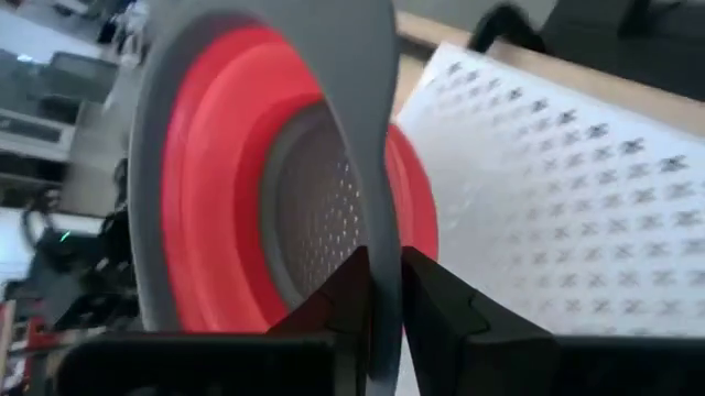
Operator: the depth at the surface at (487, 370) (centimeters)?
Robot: About 5.1 cm.
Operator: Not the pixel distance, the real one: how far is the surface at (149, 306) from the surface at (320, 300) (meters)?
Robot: Approximately 0.155 m.
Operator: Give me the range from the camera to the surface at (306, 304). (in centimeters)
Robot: 6.8 cm, roughly.
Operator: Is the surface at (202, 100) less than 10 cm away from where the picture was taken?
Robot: No
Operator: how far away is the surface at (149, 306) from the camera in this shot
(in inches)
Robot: Around 7.2 in.
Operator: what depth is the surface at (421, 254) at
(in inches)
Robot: 3.9 in.
